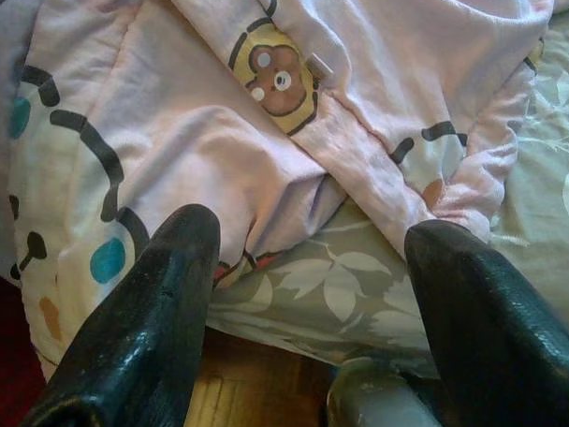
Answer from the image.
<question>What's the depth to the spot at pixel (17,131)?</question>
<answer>0.232 m.</answer>
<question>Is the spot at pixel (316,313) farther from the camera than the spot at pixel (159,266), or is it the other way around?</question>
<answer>The spot at pixel (316,313).</answer>
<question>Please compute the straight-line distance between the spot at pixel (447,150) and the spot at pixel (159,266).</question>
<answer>0.259 m.</answer>
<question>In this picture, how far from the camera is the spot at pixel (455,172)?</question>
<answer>0.283 m.</answer>
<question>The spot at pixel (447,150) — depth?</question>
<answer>0.278 m.</answer>
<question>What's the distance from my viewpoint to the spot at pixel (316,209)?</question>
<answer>0.273 m.</answer>
